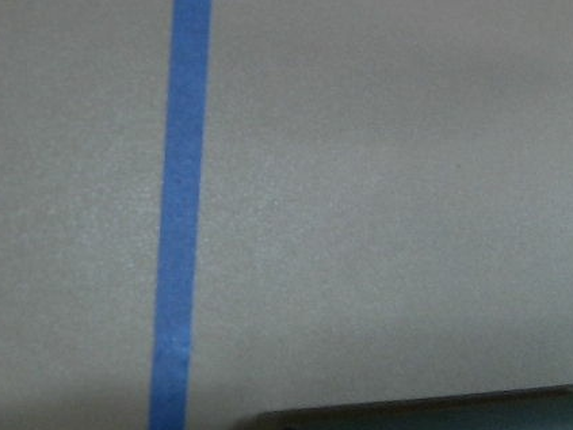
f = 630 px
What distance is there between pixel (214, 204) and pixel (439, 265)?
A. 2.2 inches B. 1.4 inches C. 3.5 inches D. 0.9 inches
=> C
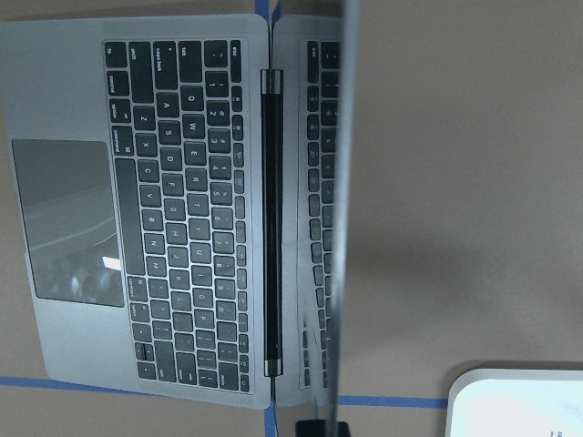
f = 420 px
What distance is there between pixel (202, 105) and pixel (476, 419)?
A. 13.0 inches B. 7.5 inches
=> A
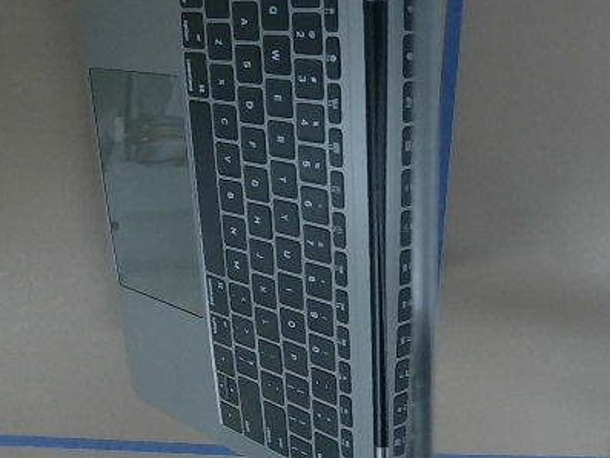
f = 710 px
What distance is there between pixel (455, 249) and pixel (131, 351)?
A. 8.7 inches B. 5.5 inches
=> A
